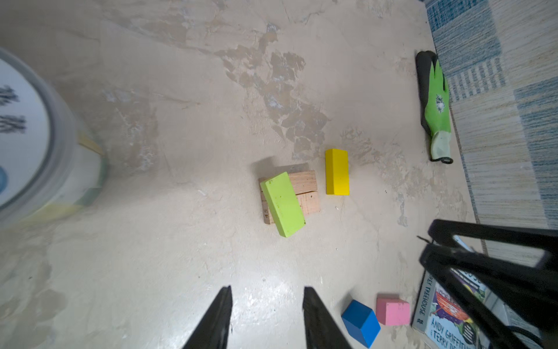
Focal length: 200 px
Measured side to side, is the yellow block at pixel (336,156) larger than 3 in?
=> No.
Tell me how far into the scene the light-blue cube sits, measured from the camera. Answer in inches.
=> Approximately 9.5 in.
